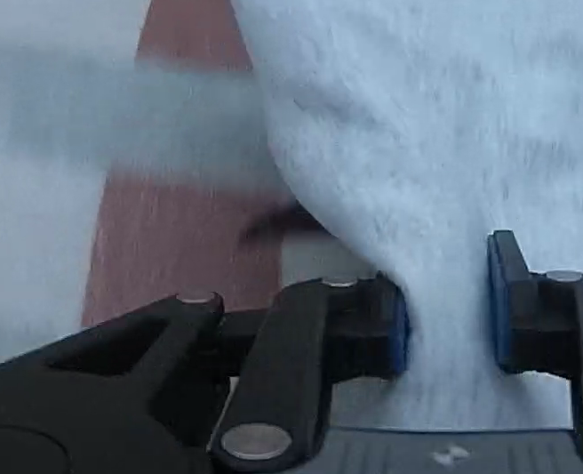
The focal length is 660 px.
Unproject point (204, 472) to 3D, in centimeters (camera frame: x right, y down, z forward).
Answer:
(-1.0, 2.5, 6.7)

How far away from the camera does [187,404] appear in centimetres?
8.8

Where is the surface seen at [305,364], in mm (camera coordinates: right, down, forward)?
(1, 16, 85)

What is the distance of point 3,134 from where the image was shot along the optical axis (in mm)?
268

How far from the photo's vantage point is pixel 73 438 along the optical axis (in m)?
0.07

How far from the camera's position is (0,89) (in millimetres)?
278

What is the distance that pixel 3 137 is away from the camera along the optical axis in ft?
0.88

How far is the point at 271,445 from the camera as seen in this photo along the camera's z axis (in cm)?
6.9

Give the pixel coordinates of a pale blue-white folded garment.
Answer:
(510, 79)

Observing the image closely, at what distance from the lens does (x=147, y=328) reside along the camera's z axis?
0.319 feet

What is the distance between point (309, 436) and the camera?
7.1 centimetres
